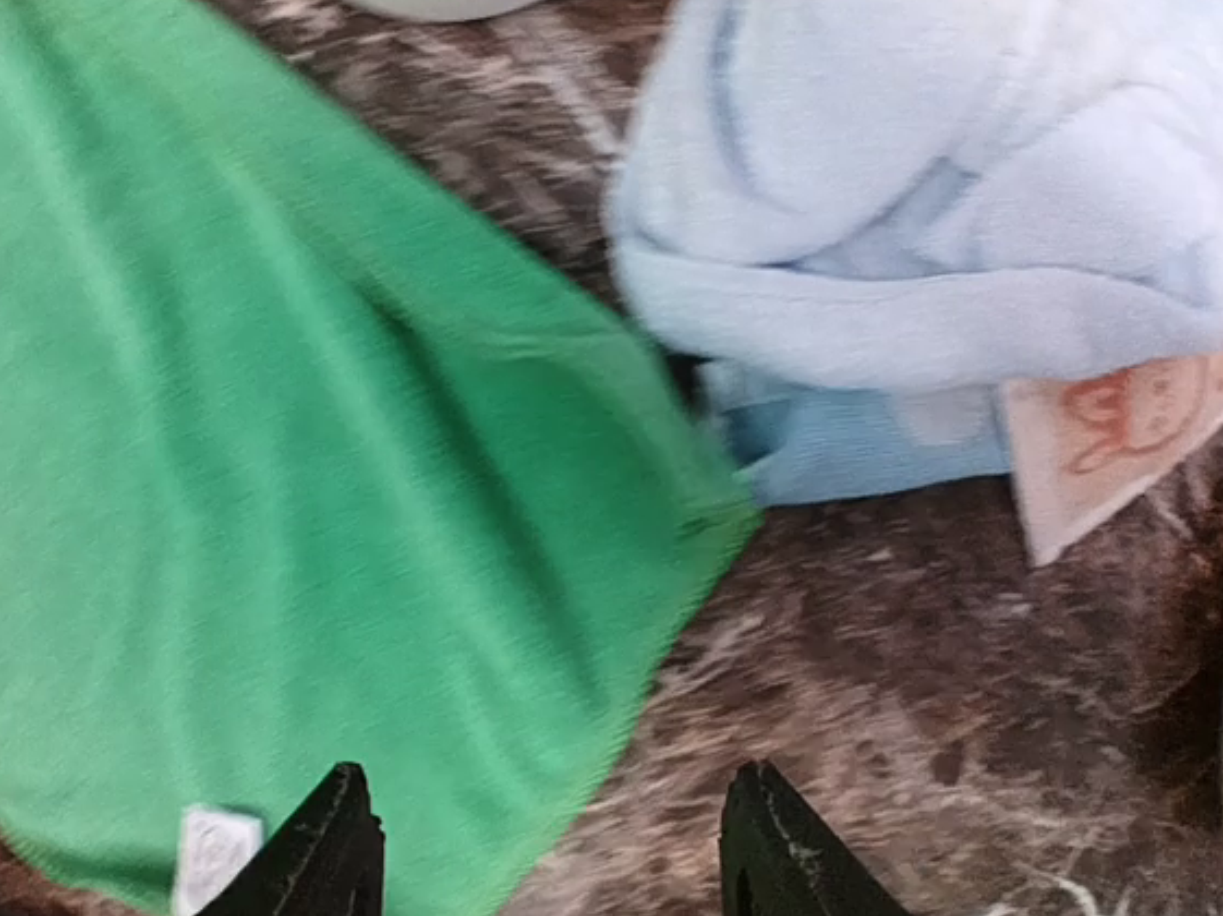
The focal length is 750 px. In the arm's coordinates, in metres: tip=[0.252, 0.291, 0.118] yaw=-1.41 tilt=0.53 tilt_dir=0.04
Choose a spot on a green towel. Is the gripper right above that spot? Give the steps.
Green towel: pixel (271, 480)
Spot straight below the gripper: (525, 644)
Error right in the picture ≈ -0.071 m
Error up in the picture ≈ 0.045 m
Picture right, in the arm's axes = (cos(yaw), sin(yaw)) = (cos(-1.41), sin(-1.41)) = (0.160, -0.987)
Picture up, in the arm's axes = (-sin(yaw), cos(yaw)) = (0.987, 0.160)
Move = error right × picture right + error up × picture up = -0.071 × (0.160, -0.987) + 0.045 × (0.987, 0.160) = (0.033, 0.077) m
New position = tip + move = (0.252, 0.291) + (0.033, 0.077) = (0.285, 0.368) m
Length of the move = √(0.033² + 0.077²) = 0.084 m
Lined up (within 0.02 m)? 0.084 ≥ 0.02, so no
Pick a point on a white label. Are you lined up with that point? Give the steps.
White label: pixel (223, 840)
Spot straight below the gripper: (525, 644)
Error right in the picture ≈ -0.094 m
Error up in the picture ≈ -0.067 m
Picture right, in the arm's axes = (cos(yaw), sin(yaw)) = (cos(-1.41), sin(-1.41)) = (0.160, -0.987)
Picture up, in the arm's axes = (-sin(yaw), cos(yaw)) = (0.987, 0.160)
Move = error right × picture right + error up × picture up = -0.094 × (0.160, -0.987) + (-0.067) × (0.987, 0.160) = (-0.081, 0.082) m
New position = tip + move = (0.252, 0.291) + (-0.081, 0.082) = (0.171, 0.373) m
Length of the move = √((-0.081)² + 0.082²) = 0.115 m
Lined up (within 0.02 m)? 0.115 ≥ 0.02, so no
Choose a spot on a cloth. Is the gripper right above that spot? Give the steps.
Cloth: pixel (949, 149)
Spot straight below the gripper: (525, 644)
Error right in the picture ≈ 0.113 m
Error up in the picture ≈ 0.132 m
Picture right, in the arm's axes = (cos(yaw), sin(yaw)) = (cos(-1.41), sin(-1.41)) = (0.160, -0.987)
Picture up, in the arm's axes = (-sin(yaw), cos(yaw)) = (0.987, 0.160)
Move = error right × picture right + error up × picture up = 0.113 × (0.160, -0.987) + 0.132 × (0.987, 0.160) = (0.148, -0.090) m
New position = tip + move = (0.252, 0.291) + (0.148, -0.090) = (0.400, 0.201) m
Length of the move = √(0.148² + (-0.090)²) = 0.173 m
Lined up (within 0.02 m)? 0.173 ≥ 0.02, so no
